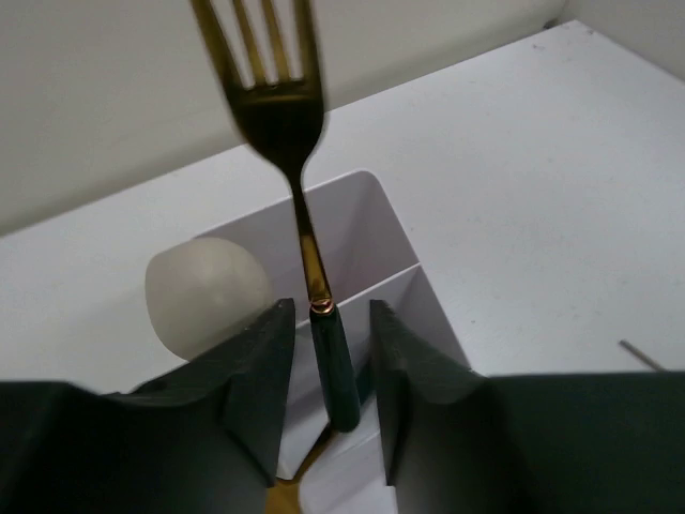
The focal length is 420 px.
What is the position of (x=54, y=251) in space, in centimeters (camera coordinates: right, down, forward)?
(-22.0, -0.9, 31.3)

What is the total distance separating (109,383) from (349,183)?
0.202m

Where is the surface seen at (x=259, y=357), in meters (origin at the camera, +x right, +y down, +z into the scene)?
(-0.019, 0.021, 0.092)

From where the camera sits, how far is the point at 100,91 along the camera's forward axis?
0.951 ft

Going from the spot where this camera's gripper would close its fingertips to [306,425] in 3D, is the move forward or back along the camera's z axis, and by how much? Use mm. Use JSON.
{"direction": "forward", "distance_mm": 107}

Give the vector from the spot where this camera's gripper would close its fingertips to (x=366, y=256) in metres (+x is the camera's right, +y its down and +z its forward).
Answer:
(0.017, -0.020, 0.078)

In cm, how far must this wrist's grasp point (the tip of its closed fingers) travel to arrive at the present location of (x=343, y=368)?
2.2

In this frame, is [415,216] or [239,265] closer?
[239,265]

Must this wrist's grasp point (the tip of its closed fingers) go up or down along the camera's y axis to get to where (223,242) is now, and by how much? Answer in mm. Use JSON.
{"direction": "up", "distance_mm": 24}

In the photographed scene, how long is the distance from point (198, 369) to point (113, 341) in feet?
0.772

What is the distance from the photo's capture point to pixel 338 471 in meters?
0.234

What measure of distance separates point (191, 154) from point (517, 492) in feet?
1.304

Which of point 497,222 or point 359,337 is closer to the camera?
point 359,337

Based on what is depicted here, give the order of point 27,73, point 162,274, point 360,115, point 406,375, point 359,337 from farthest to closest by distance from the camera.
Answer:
point 360,115 > point 27,73 > point 359,337 > point 162,274 > point 406,375

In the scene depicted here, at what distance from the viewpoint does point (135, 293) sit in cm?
30.0

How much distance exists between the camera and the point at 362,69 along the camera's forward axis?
0.431 meters

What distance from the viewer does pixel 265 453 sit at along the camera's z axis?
0.096m

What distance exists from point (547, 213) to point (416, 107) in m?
0.173

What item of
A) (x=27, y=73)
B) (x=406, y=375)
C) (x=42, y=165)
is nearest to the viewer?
(x=406, y=375)

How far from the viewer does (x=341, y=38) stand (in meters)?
0.385

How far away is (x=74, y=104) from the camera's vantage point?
0.286 m

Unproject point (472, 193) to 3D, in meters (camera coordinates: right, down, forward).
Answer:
(0.115, -0.063, 0.378)

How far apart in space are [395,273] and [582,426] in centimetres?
18.1

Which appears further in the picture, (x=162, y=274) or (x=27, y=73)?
(x=27, y=73)

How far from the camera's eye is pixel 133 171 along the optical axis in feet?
1.165

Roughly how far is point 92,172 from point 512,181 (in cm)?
36.4

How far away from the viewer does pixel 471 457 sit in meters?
0.038
